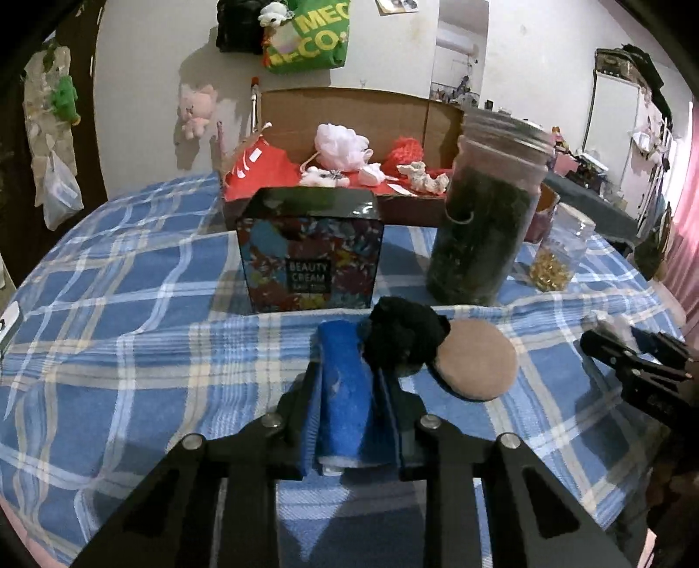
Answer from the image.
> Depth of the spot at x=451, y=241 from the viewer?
The camera is 15.1 centimetres from the spot at x=451, y=241.
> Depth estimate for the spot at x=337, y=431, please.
9.1 centimetres or so.
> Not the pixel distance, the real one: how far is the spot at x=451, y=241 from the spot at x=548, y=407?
It comes to 11.7 centimetres.
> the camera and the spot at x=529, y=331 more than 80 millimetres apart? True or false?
true
